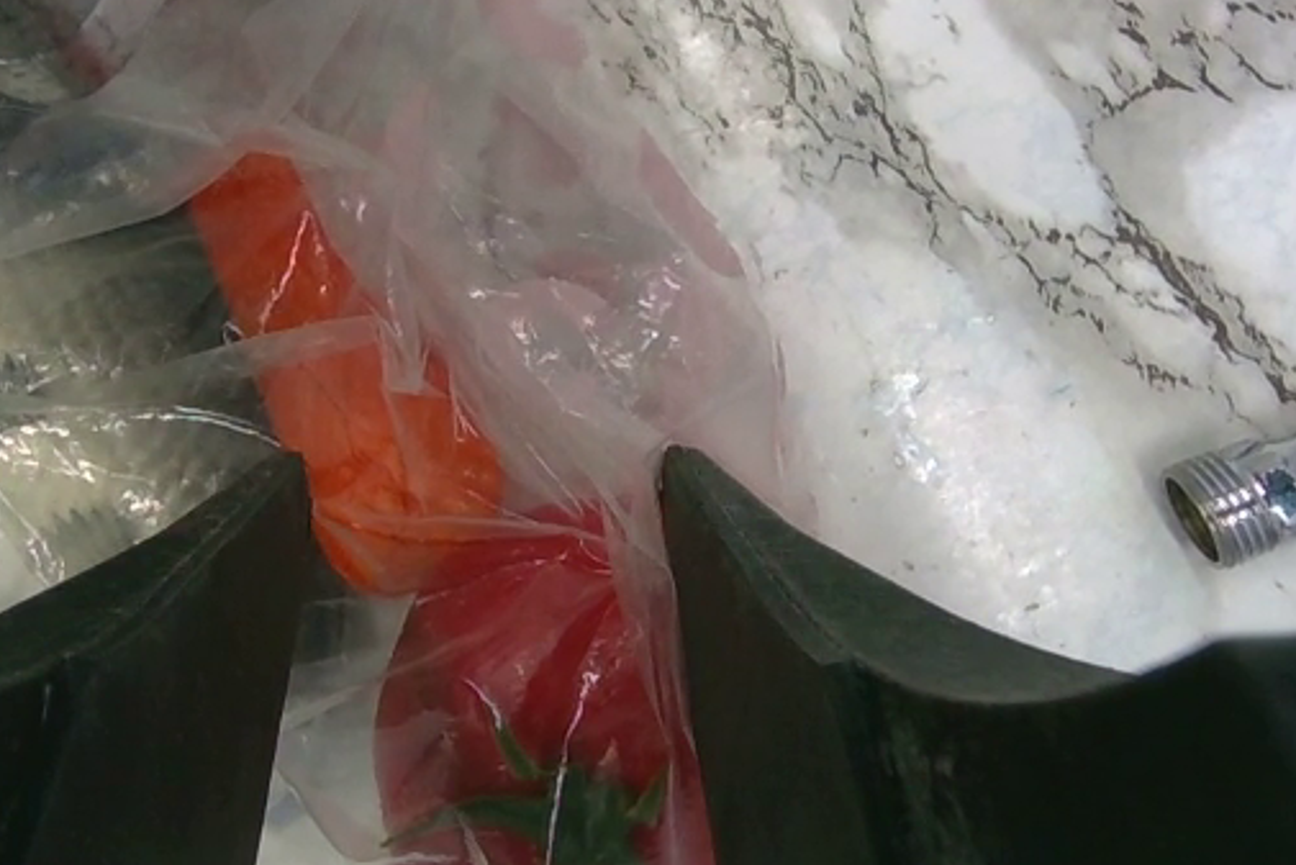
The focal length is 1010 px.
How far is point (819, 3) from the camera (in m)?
0.206
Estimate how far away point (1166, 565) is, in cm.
19.1
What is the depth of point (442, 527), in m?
0.157
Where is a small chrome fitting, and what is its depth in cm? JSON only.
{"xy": [1243, 499], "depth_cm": 17.2}
